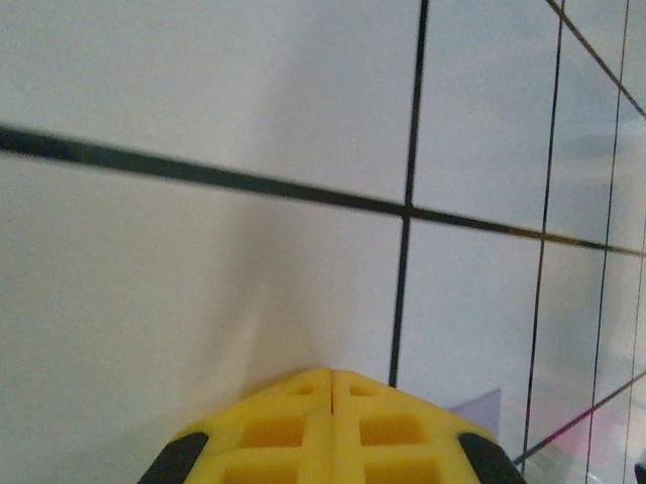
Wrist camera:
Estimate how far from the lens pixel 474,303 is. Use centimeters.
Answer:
Its depth is about 14.2 centimeters.
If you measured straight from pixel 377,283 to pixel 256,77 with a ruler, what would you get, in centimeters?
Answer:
~5.9 centimeters
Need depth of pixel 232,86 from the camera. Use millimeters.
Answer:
Looks like 77 millimeters.
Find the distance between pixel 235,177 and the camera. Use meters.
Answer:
The depth is 0.079 meters.
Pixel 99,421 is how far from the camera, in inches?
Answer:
Roughly 2.5 inches.
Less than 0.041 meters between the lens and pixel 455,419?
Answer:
no
